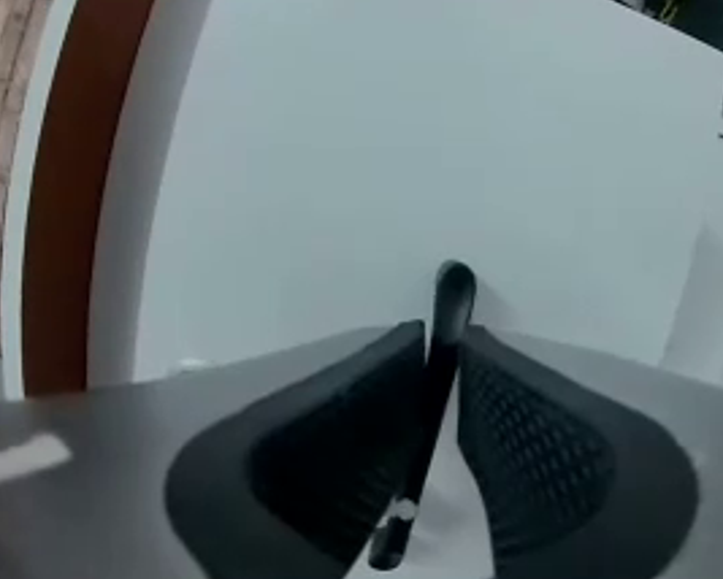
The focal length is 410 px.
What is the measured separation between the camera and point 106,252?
228 millimetres

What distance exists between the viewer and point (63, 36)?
0.137m

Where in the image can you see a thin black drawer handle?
(442, 315)

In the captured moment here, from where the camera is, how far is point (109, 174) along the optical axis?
0.693 feet

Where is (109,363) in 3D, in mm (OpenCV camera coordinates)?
(-153, 53, 255)

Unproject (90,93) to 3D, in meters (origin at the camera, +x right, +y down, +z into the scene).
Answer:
(-0.136, -0.082, 0.172)

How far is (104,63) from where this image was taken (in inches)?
6.70

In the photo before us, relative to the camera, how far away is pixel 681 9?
0.497m

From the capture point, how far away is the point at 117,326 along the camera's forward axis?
0.245 m

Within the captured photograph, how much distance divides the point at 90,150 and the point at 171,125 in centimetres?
4.4

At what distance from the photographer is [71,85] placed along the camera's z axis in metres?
0.157

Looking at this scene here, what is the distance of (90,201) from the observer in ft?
0.688
